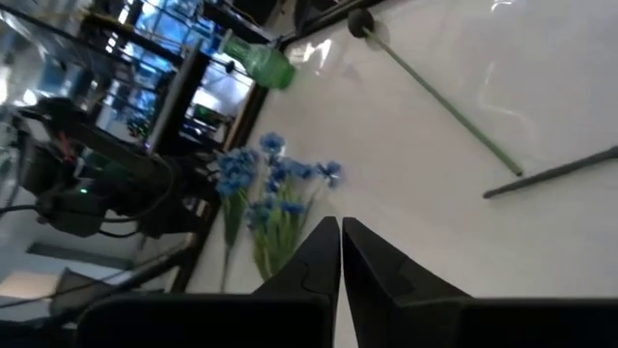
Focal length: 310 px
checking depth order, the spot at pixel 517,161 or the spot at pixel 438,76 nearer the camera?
spot at pixel 517,161
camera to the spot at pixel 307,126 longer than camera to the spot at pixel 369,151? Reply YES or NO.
YES
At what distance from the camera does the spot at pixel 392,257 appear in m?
0.074
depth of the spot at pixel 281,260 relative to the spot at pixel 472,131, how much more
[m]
0.152
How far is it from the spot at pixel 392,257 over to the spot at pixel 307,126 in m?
0.411
